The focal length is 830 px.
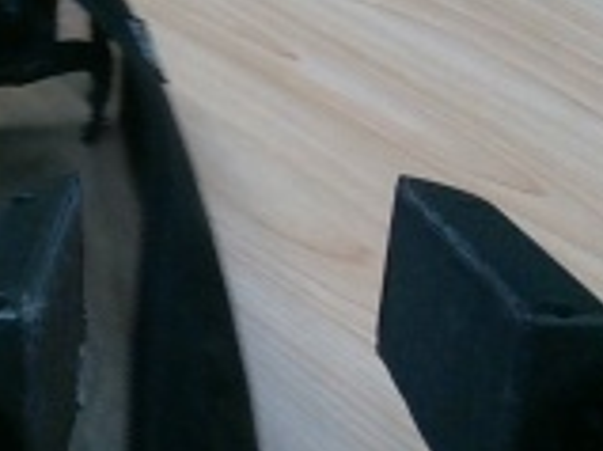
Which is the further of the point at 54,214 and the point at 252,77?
the point at 252,77

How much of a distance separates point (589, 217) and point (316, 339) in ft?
0.331

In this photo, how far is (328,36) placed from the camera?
32.1 centimetres

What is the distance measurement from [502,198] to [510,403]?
20.1 cm

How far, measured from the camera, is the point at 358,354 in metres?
0.230

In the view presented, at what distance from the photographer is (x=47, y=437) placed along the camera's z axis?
7.8 cm

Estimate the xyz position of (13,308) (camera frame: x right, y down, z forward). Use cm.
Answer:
(-2.5, 0.7, 7.0)

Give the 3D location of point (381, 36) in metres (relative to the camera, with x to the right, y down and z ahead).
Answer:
(0.029, -0.073, 0.325)

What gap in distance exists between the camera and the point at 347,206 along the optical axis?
0.265 m

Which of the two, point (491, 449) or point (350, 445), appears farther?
point (350, 445)

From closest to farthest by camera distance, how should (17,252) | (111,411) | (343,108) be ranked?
(17,252) < (111,411) < (343,108)

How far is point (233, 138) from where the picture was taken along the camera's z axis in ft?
0.911

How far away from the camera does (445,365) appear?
92 millimetres

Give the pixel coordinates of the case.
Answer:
(187, 324)

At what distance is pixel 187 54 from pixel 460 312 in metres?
0.235

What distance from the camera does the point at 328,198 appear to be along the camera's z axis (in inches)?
10.44

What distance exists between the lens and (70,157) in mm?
260

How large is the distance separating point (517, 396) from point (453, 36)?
0.881 ft
